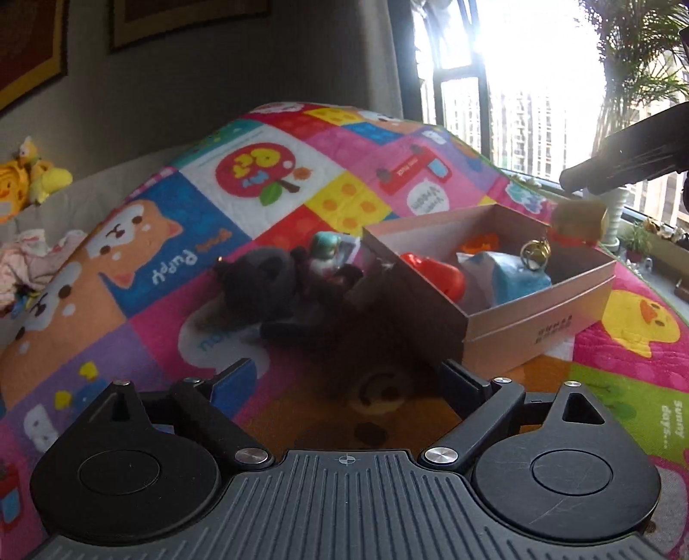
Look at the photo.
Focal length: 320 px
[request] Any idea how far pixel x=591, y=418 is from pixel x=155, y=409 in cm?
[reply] ~13.4 centimetres
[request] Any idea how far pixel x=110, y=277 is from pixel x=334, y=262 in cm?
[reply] ~27.7 centimetres
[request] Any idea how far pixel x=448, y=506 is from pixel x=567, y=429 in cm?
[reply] ~4.1 centimetres
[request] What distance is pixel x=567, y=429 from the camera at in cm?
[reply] ~6.1 centimetres
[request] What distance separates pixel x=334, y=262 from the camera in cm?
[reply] ~34.9 centimetres
